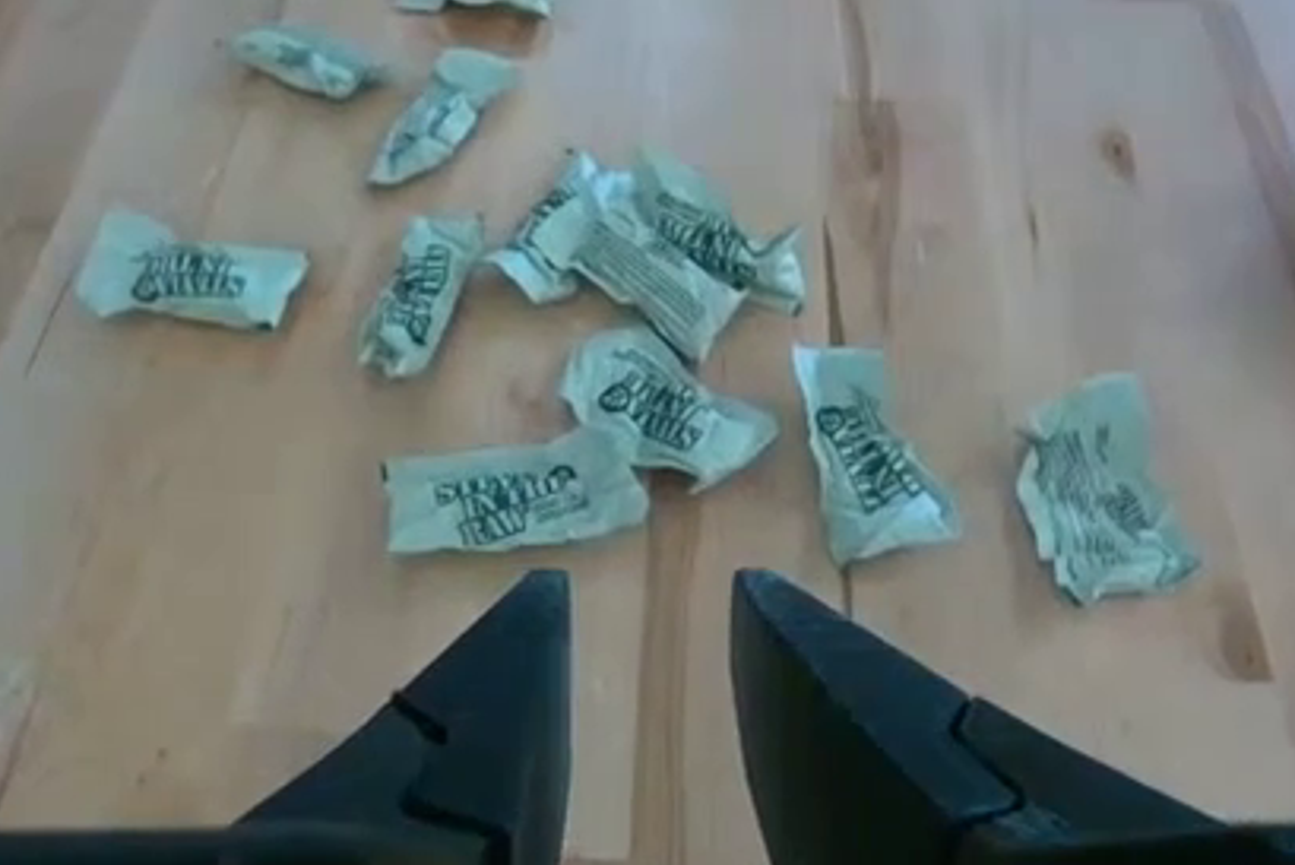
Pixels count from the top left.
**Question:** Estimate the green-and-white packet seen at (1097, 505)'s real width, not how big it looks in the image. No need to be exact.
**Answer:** About 0.03 m.

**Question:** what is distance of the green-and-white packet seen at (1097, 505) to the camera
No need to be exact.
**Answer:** About 0.23 m.

